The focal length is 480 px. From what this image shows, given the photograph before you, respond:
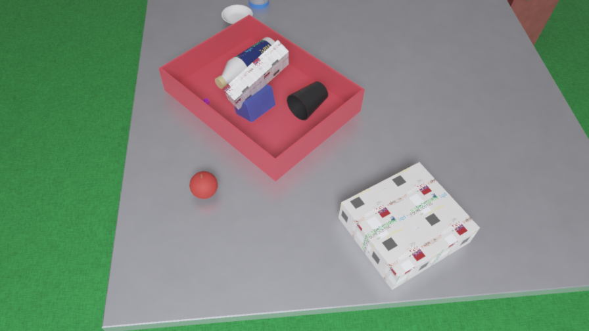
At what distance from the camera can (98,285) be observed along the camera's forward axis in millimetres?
1647

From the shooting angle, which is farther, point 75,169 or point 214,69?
point 75,169

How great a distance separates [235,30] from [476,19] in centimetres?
71.9

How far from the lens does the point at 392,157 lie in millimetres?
1109

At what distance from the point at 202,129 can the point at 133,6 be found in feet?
5.710

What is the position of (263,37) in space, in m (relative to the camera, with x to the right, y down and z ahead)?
(-0.083, -0.347, 1.296)

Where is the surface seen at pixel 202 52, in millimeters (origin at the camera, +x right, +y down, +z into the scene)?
(-238, -291, 1233)

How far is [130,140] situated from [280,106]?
0.367 m

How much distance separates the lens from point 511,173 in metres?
1.091

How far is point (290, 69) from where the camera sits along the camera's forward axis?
1272 millimetres

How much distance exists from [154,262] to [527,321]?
1.298 m

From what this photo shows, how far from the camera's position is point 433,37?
53.87 inches

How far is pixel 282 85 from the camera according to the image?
1.235 meters

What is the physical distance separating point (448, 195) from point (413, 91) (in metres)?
0.365

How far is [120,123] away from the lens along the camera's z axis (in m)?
2.079

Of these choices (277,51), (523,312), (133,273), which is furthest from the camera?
(523,312)

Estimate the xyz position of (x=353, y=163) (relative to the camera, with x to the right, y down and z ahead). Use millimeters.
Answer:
(135, -4, 1096)

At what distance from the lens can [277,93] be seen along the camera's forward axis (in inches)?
47.94

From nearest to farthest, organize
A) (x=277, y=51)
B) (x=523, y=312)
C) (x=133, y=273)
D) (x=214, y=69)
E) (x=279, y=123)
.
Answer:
1. (x=133, y=273)
2. (x=277, y=51)
3. (x=279, y=123)
4. (x=214, y=69)
5. (x=523, y=312)

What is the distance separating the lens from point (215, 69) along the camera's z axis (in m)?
1.265

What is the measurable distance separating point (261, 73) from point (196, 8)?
497mm

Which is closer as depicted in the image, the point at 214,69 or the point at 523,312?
the point at 214,69

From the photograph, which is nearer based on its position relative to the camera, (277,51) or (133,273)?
(133,273)
